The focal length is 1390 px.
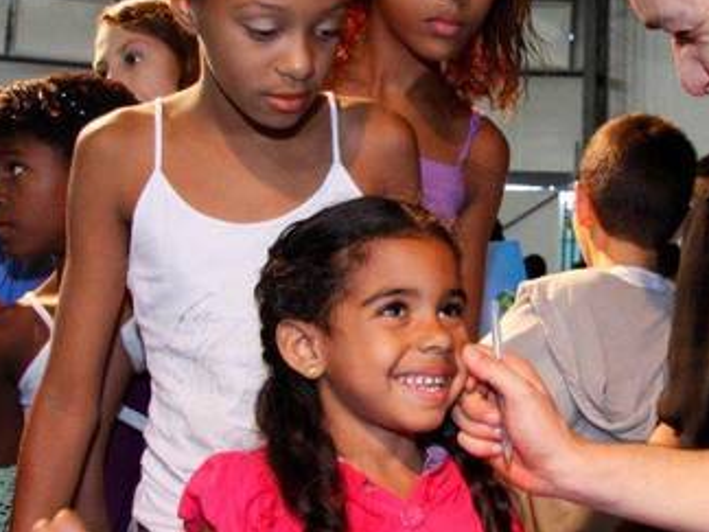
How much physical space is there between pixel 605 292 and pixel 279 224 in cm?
127

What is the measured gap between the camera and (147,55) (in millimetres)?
3132

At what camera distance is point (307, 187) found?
6.23 feet

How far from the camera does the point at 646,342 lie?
2.92 meters

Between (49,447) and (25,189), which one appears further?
(25,189)

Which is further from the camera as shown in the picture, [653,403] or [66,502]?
[653,403]

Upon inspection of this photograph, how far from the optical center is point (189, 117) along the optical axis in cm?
191

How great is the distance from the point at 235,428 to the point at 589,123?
11.0 m

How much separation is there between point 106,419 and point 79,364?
22 cm

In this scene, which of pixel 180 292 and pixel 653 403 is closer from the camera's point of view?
pixel 180 292

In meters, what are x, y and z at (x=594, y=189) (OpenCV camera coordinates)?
(0.54, -0.17, 3.11)

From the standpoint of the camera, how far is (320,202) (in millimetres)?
1879

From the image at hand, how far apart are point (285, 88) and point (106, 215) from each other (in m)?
0.29

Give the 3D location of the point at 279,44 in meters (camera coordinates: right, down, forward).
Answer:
(-0.10, -0.29, 1.82)

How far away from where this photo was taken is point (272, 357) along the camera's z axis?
1.82m

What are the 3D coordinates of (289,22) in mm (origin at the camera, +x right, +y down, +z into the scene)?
(-83, -318, 1839)

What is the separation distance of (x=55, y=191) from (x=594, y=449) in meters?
1.40

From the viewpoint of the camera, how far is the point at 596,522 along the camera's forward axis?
276cm

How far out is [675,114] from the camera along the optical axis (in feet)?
38.4

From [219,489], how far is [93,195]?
44 centimetres

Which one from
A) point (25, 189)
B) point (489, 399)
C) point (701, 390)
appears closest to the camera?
point (489, 399)

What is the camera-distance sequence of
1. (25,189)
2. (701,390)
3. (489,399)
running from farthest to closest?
(25,189) → (701,390) → (489,399)

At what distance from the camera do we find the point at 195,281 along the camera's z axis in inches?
72.4
